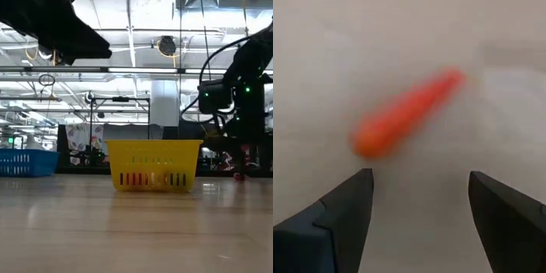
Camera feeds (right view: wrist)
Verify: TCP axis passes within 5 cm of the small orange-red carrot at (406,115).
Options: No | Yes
Yes

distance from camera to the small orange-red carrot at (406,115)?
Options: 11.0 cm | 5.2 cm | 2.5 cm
11.0 cm

